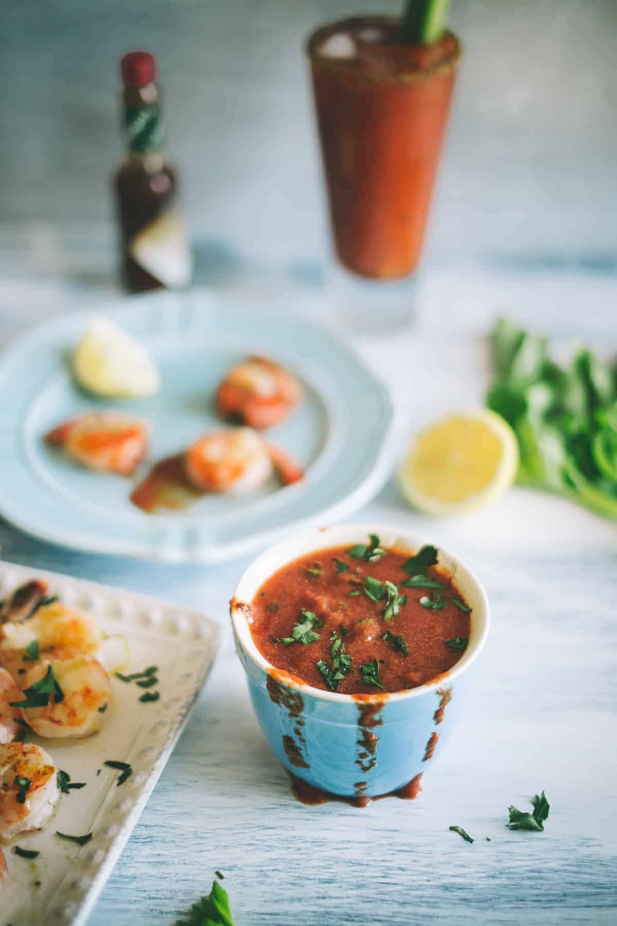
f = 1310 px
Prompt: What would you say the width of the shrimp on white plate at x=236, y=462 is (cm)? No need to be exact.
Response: The shrimp on white plate at x=236, y=462 measures 3 centimeters across.

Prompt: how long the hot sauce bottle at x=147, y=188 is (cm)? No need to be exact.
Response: A ruler laid along the hot sauce bottle at x=147, y=188 would read about 14 centimeters.

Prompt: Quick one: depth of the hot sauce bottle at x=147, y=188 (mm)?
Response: Measured from the camera, the hot sauce bottle at x=147, y=188 is 740 millimeters away.

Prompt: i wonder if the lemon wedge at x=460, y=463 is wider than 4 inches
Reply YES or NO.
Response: NO

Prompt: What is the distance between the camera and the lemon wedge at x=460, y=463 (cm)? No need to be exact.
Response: Along the camera's viewing axis, the lemon wedge at x=460, y=463 is 64 centimeters out.

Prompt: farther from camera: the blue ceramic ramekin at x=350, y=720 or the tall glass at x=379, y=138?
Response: Out of the blue ceramic ramekin at x=350, y=720 and the tall glass at x=379, y=138, the one further from the camera is the tall glass.

